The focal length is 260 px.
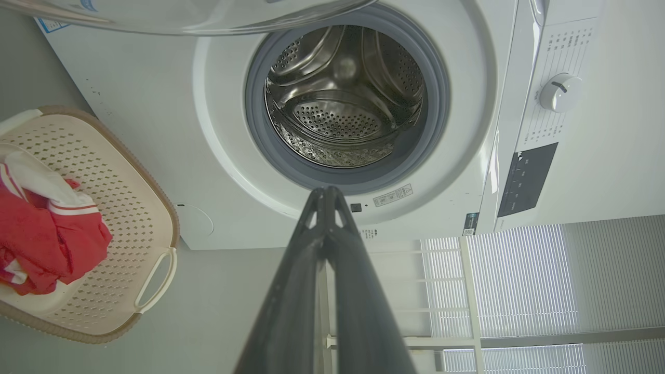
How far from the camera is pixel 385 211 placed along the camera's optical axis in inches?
21.83

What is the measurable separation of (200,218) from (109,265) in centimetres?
18.9

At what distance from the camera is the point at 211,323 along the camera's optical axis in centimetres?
77.3

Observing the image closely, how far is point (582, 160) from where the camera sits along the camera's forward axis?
0.47 metres

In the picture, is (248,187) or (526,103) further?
(248,187)

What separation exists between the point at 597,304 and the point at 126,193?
97.11 inches

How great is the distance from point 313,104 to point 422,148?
466mm

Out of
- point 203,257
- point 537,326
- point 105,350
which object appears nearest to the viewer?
point 105,350

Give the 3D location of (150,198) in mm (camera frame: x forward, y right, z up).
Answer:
(458, -325, -34)

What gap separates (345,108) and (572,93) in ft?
1.85

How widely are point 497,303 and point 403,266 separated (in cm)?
65.5

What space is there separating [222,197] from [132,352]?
376mm

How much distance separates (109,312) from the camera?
0.38 metres

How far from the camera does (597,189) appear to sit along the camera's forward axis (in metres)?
0.51

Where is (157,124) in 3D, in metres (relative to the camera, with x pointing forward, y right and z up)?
(0.460, -0.315, 0.100)

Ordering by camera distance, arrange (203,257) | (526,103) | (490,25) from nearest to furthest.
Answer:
1. (490,25)
2. (526,103)
3. (203,257)

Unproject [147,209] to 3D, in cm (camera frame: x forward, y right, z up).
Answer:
(47.1, -34.0, -5.5)

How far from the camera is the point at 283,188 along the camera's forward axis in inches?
21.45

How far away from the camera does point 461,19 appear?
0.35 metres

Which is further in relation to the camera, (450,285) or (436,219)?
(450,285)

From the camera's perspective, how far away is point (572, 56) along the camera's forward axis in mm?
361

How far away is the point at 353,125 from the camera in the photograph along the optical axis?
862 mm

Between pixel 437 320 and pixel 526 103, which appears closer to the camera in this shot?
pixel 526 103
